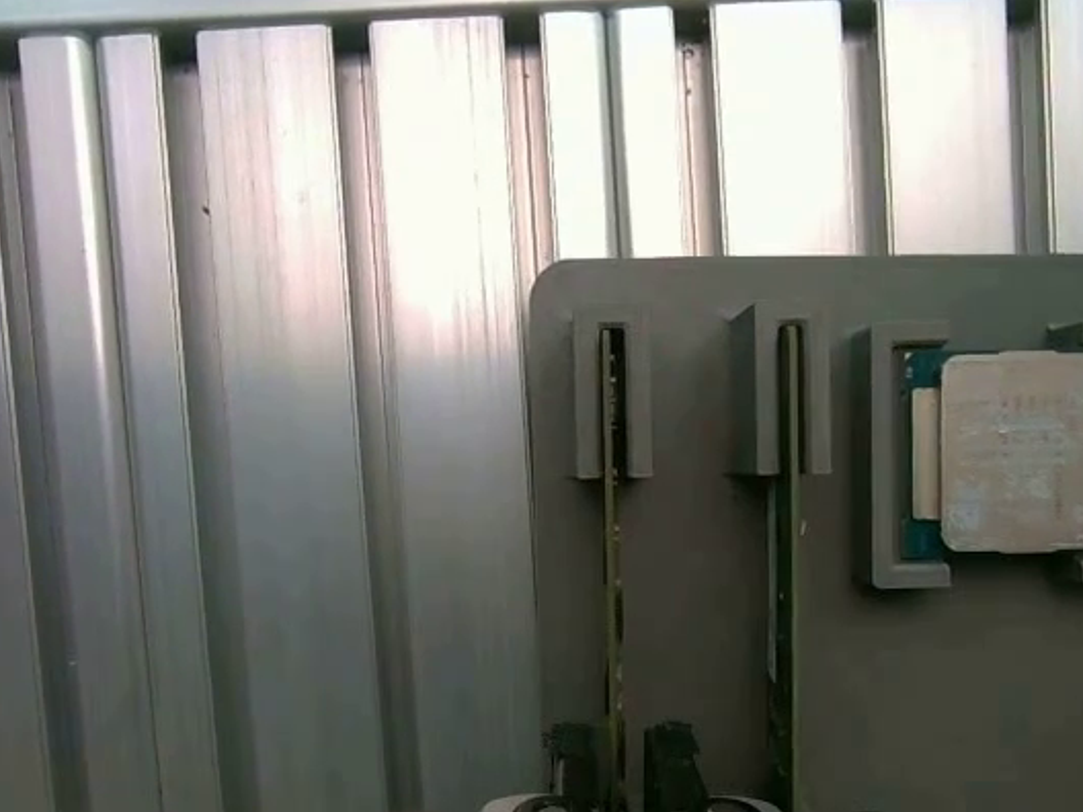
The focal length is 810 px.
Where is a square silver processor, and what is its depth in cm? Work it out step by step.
Pixel: (1034, 423)
Opposite edges: (1034, 351), (1034, 550)
Span in pixels = 550 - 351 = 199 px
Actual span ≈ 4.3 cm
Distance from the camera = focal length * actual span / span in pixels = 810 * 4.3 / 199 = 17.5 cm
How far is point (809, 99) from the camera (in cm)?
19.0
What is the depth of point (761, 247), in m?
0.190
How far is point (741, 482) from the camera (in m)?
0.185
